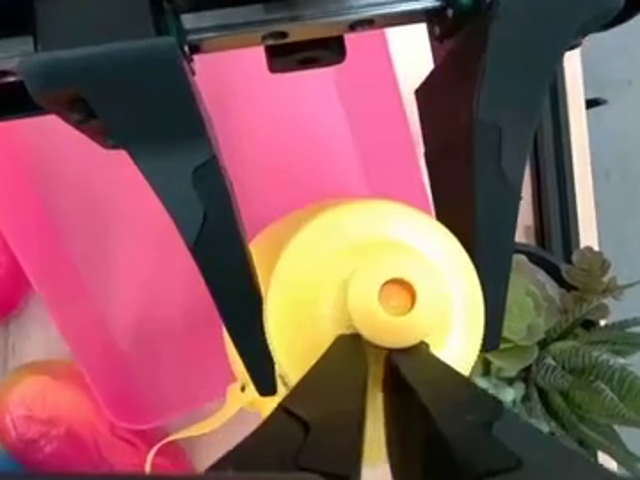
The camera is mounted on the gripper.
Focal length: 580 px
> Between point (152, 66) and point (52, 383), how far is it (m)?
Around 0.221 meters
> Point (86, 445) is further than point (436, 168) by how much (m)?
Around 0.132 meters
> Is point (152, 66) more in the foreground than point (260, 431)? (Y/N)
N
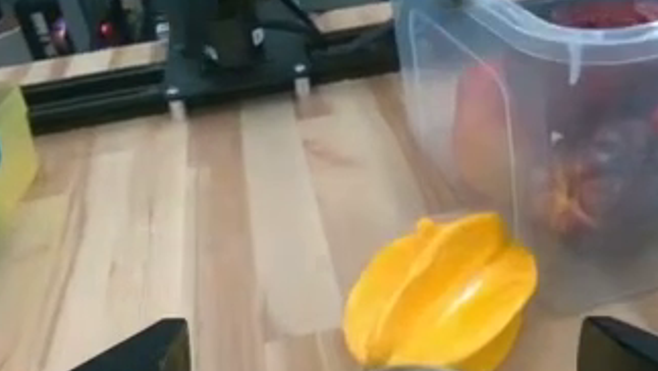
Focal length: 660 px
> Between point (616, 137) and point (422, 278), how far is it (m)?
Around 0.097 meters
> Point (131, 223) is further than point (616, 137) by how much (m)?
Around 0.169 meters
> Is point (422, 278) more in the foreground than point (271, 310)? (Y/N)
Y
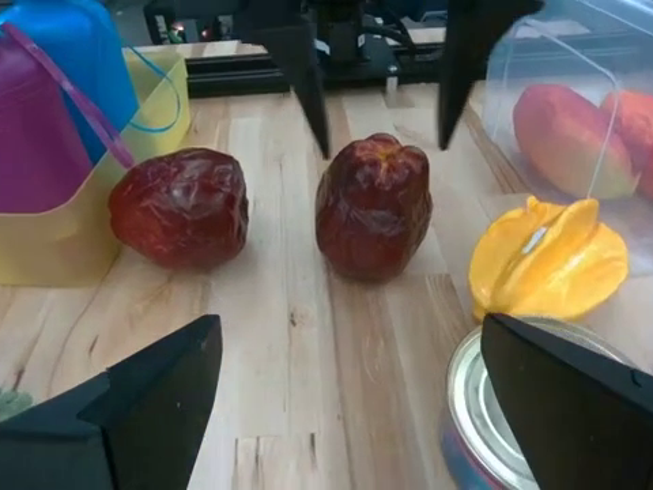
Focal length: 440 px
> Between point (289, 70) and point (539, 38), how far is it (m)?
Around 0.198 meters
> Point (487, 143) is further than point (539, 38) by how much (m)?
Around 0.103 meters
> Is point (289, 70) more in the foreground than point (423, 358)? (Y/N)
Y
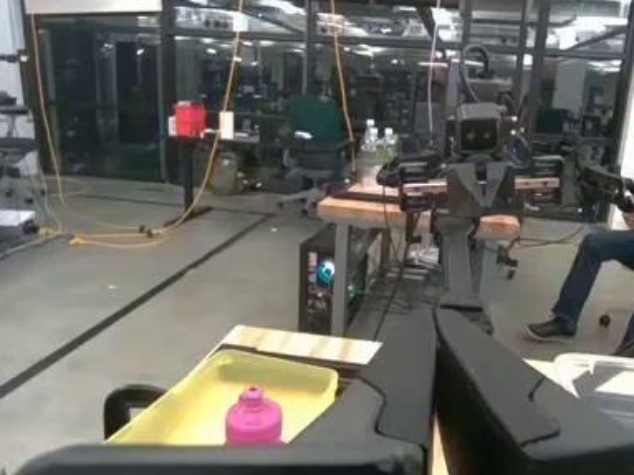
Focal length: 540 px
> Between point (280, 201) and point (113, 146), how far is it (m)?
Around 1.830 meters
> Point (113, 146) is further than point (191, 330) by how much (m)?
Around 2.655 meters
